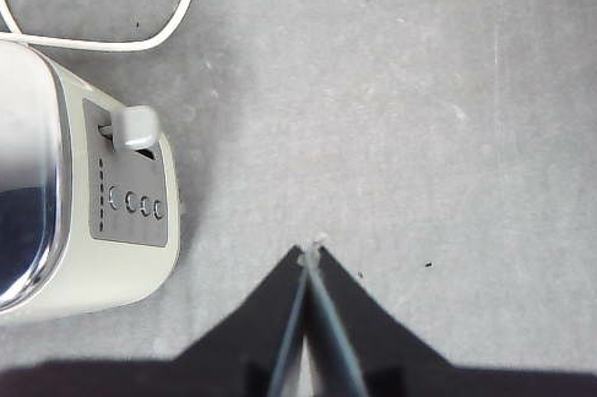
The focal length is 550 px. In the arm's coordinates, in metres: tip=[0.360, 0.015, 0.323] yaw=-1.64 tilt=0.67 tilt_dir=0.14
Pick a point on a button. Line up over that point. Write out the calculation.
Button: pixel (131, 204)
Going straight down, the gripper lands at: (378, 294)
Gap right in the image ≈ -0.154 m
Gap up in the image ≈ 0.054 m
Image right, in the arm's axes = (cos(yaw), sin(yaw)) = (cos(-1.64), sin(-1.64)) = (-0.069, -0.998)
Image up, in the arm's axes = (-sin(yaw), cos(yaw)) = (0.998, -0.069)
Move = gap right × image right + gap up × image up = -0.154 × (-0.069, -0.998) + 0.054 × (0.998, -0.069) = (0.065, 0.150) m
New position = tip + move = (0.360, 0.015) + (0.065, 0.150) = (0.425, 0.165) m
Length of the move = √(0.065² + 0.150²) = 0.163 m
Lined up before the move (within 0.02 m)? 0.163 ≥ 0.02, so no
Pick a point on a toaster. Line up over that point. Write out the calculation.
Toaster: pixel (47, 201)
Going straight down, the gripper lands at: (378, 294)
Gap right in the image ≈ -0.161 m
Gap up in the image ≈ 0.041 m
Image right, in the arm's axes = (cos(yaw), sin(yaw)) = (cos(-1.64), sin(-1.64)) = (-0.069, -0.998)
Image up, in the arm's axes = (-sin(yaw), cos(yaw)) = (0.998, -0.069)
Move = gap right × image right + gap up × image up = -0.161 × (-0.069, -0.998) + 0.041 × (0.998, -0.069) = (0.052, 0.158) m
New position = tip + move = (0.360, 0.015) + (0.052, 0.158) = (0.412, 0.173) m
Length of the move = √(0.052² + 0.158²) = 0.166 m
Lined up before the move (within 0.02 m)? 0.166 ≥ 0.02, so no
